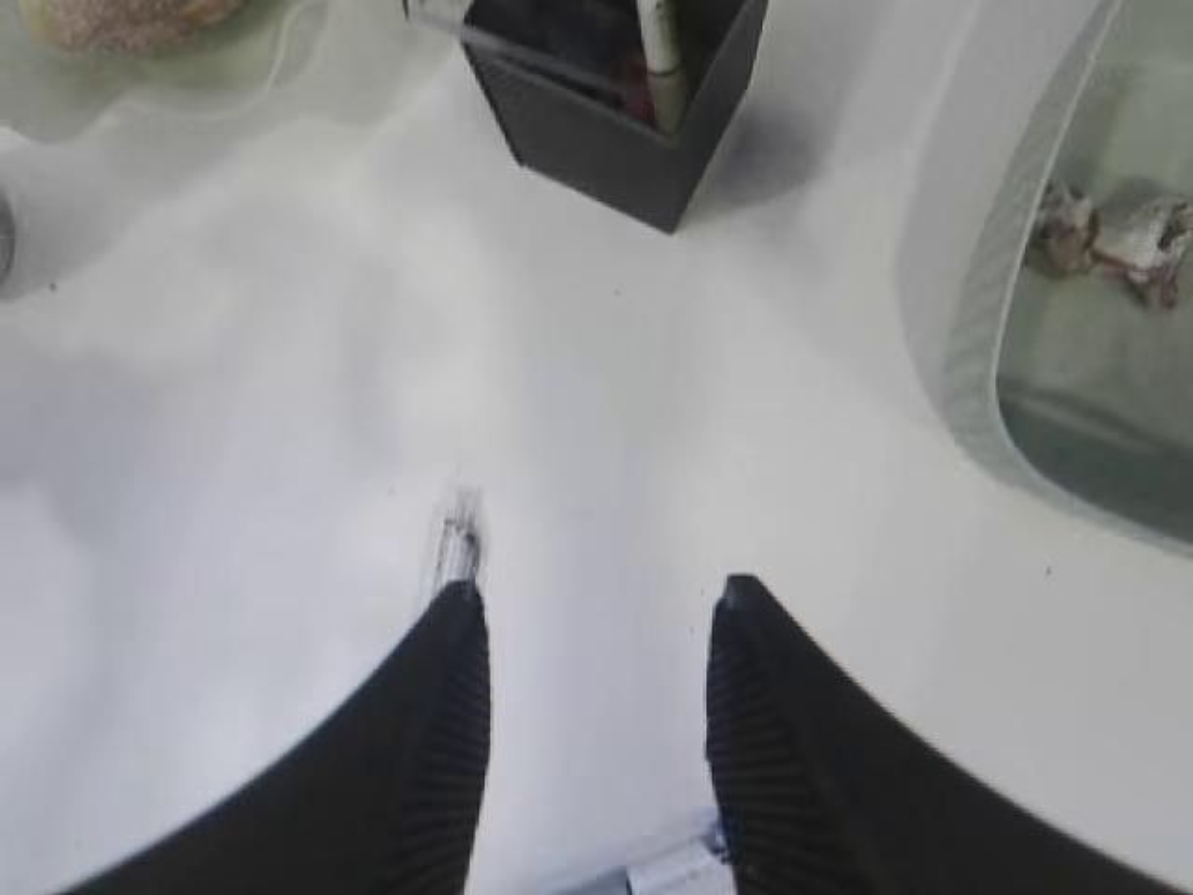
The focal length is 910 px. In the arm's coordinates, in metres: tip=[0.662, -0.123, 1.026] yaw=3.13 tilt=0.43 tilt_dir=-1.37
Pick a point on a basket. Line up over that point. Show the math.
Basket: pixel (970, 357)
Where the gripper would land: (639, 471)
Error right in the image: about 0.105 m
Error up in the image: about 0.040 m
Image right, in the arm's axes = (cos(yaw), sin(yaw)) = (cos(3.13), sin(3.13)) = (-1.000, 0.012)
Image up, in the arm's axes = (-sin(yaw), cos(yaw)) = (-0.012, -1.000)
Move = error right * image right + error up * image up = 0.105 * (-1.000, 0.012) + 0.040 * (-0.012, -1.000) = (-0.105, -0.039) m
New position = tip + move = (0.662, -0.123) + (-0.105, -0.039) = (0.557, -0.162) m
Length of the move = sqrt((-0.105)^2 + (-0.039)^2) = 0.112 m
Lined up before moving (within 0.02 m)? 0.112 >= 0.02, so no
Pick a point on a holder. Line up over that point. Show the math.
Holder: pixel (603, 110)
Where the gripper would land: (639, 471)
Error right in the image: about -0.007 m
Error up in the image: about 0.111 m
Image right, in the arm's axes = (cos(yaw), sin(yaw)) = (cos(3.13), sin(3.13)) = (-1.000, 0.012)
Image up, in the arm's axes = (-sin(yaw), cos(yaw)) = (-0.012, -1.000)
Move = error right * image right + error up * image up = -0.007 * (-1.000, 0.012) + 0.111 * (-0.012, -1.000) = (0.006, -0.111) m
New position = tip + move = (0.662, -0.123) + (0.006, -0.111) = (0.668, -0.234) m
Length of the move = sqrt(0.006^2 + (-0.111)^2) = 0.111 m
Lined up before moving (within 0.02 m)? 0.111 >= 0.02, so no
